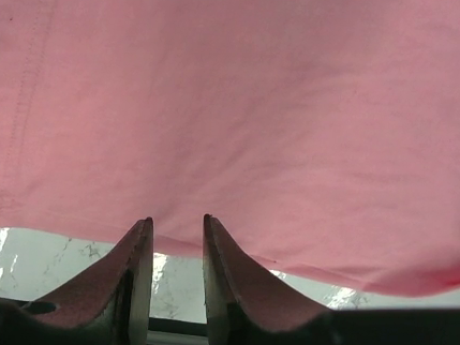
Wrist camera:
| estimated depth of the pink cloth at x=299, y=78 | 8.7 in |
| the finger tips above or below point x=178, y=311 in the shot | Above |
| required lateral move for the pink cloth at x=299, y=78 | Right |
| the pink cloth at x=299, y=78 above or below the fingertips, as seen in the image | Above |
